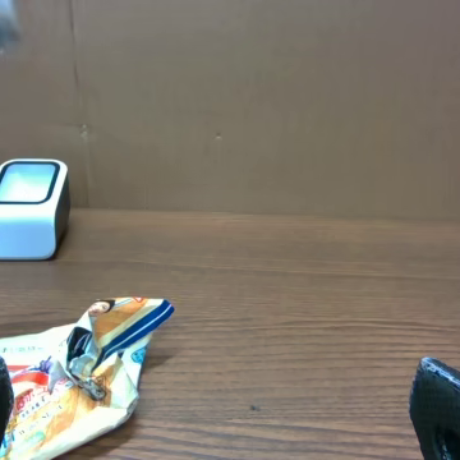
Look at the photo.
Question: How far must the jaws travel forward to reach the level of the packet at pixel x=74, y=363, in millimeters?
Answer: 142

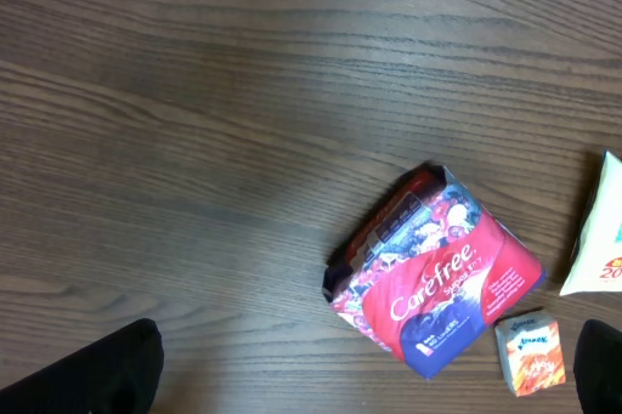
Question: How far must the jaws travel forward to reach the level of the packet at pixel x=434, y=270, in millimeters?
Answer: 152

